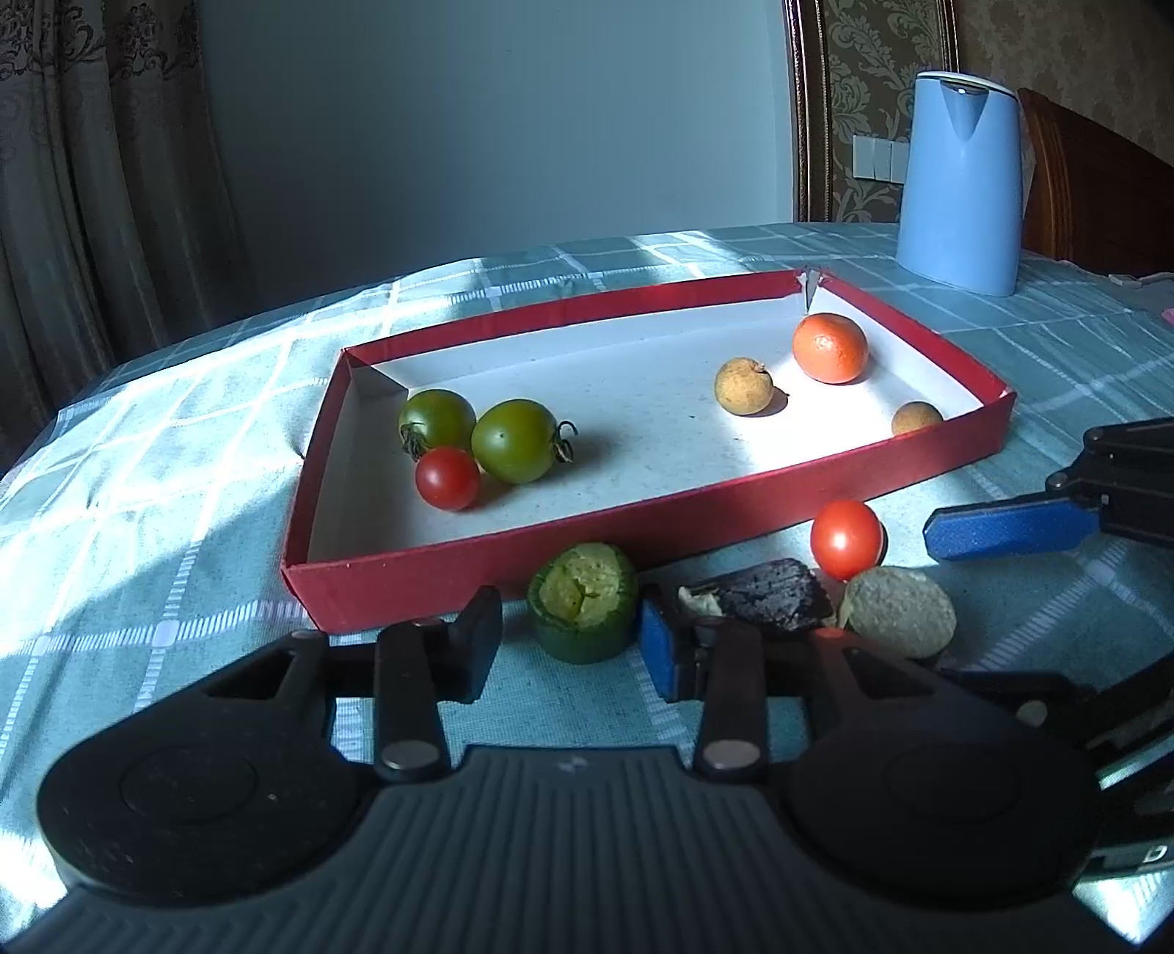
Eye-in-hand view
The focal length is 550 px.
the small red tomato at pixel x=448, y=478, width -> About 2.6 cm
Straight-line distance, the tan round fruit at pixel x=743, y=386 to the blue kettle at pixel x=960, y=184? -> About 41.3 cm
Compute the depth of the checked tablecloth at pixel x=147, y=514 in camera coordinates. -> About 23.4 cm
